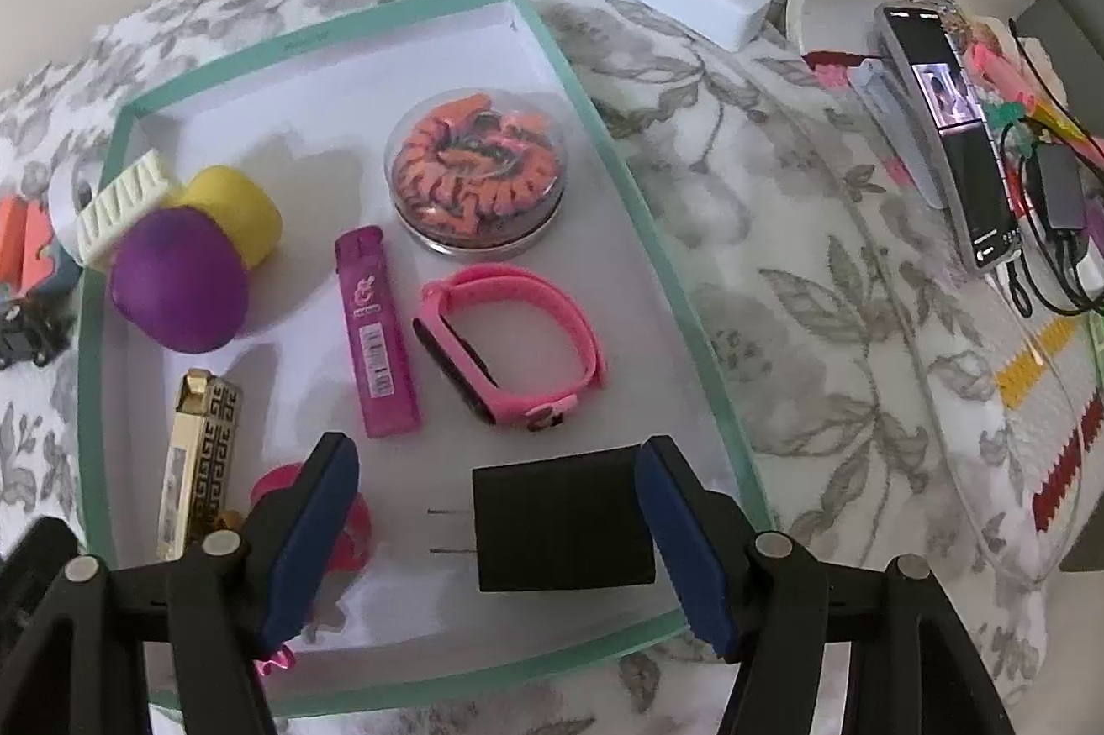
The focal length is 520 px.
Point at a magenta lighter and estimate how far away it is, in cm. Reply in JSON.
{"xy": [387, 393], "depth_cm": 17.0}
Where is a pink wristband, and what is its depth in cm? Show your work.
Pixel: (484, 283)
Edges: (459, 271), (567, 413)
Span in the image = √((567 - 459)² + (413 - 271)²) = 178 px
Physical span ≈ 6.1 cm
Depth = focal length · physical span / span in the image = 520 · 6.1 / 178 = 17.8 cm
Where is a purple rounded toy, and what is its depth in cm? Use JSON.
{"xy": [176, 279], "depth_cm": 14.9}
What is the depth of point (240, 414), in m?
0.180
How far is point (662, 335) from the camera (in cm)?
18.5
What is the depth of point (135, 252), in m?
0.149
